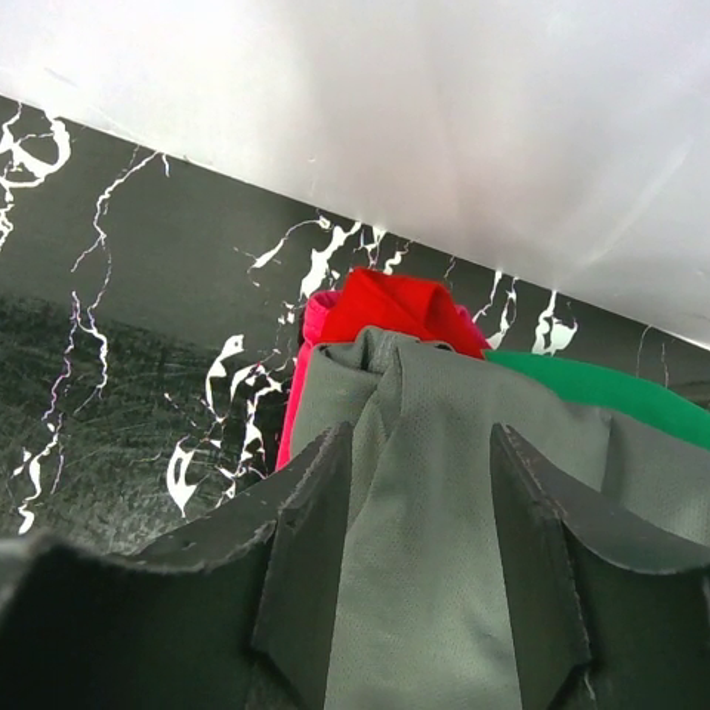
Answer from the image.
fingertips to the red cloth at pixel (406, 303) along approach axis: 87 mm
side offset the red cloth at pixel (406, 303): 6 mm to the left
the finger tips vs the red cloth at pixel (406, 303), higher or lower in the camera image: lower
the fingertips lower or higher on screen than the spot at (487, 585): higher
